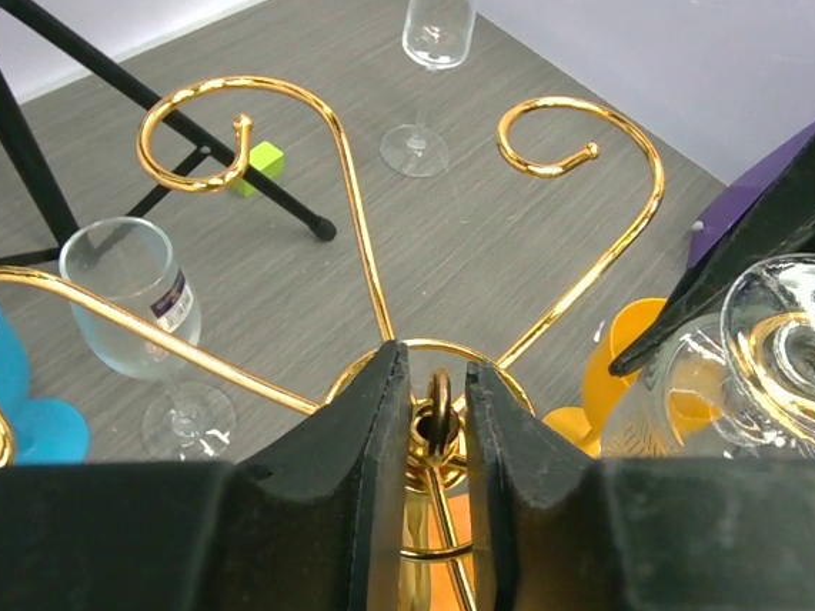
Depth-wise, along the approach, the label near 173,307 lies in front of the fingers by 10.5 centimetres.
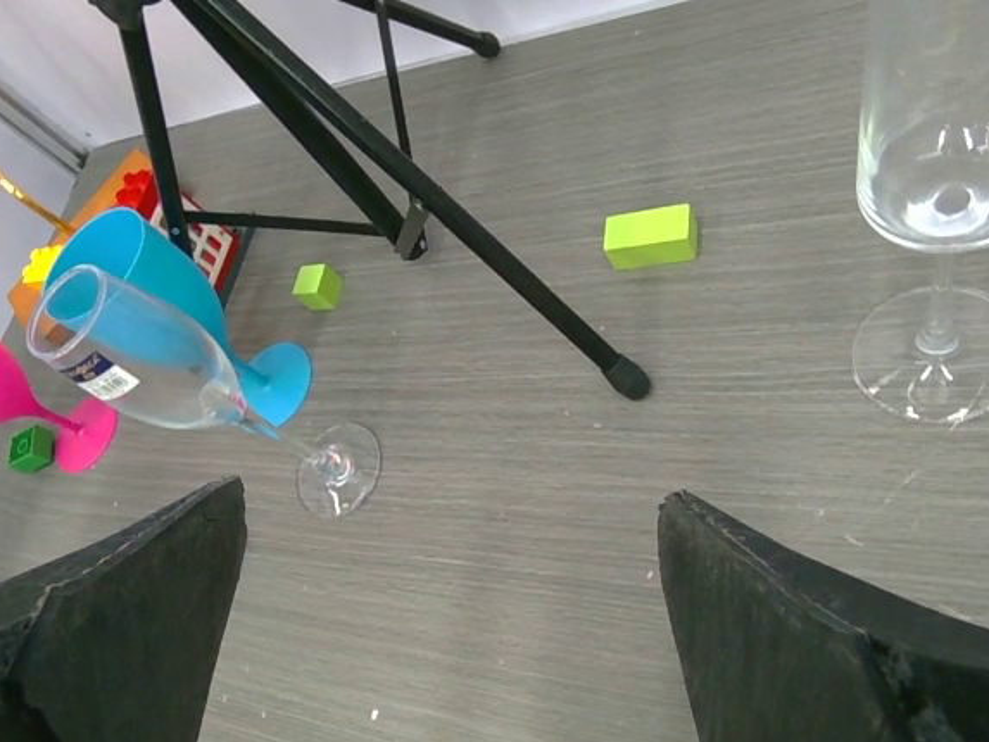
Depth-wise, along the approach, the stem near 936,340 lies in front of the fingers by 16.6 centimetres.
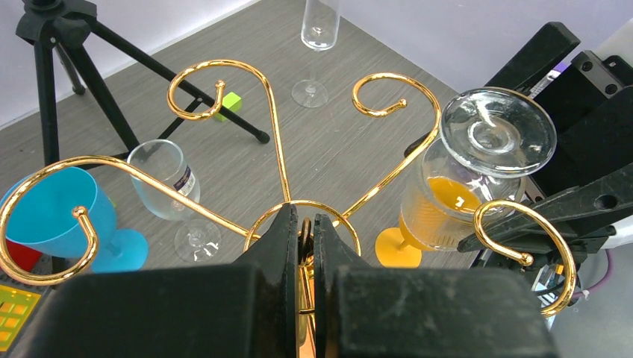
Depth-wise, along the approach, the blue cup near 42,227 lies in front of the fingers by 10.2 centimetres.
